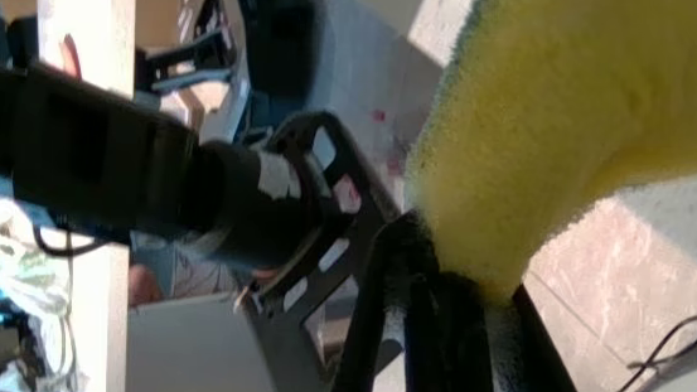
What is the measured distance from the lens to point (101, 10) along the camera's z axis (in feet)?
3.828

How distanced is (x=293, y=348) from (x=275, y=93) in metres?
1.917

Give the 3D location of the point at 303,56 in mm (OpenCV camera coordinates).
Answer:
(-137, -415, 2507)

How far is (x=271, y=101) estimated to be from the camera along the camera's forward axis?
245.4cm

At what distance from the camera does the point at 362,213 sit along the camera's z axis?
0.569 meters

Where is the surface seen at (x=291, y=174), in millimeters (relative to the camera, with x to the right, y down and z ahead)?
(-40, -14, 585)

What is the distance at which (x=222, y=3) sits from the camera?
251.0 cm

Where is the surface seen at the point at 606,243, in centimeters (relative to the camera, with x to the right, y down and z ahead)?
(44.6, 8.4, 139.6)

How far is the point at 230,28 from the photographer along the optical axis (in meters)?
2.459

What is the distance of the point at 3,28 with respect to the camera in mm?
2151

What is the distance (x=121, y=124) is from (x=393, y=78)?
5.576ft

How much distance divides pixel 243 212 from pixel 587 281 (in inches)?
39.62

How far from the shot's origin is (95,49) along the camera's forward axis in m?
1.240

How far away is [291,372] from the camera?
0.579 metres

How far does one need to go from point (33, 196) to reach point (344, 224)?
0.727ft

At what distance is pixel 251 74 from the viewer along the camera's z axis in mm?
2389

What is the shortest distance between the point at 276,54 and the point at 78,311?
3.575 ft

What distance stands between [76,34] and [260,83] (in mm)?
1110
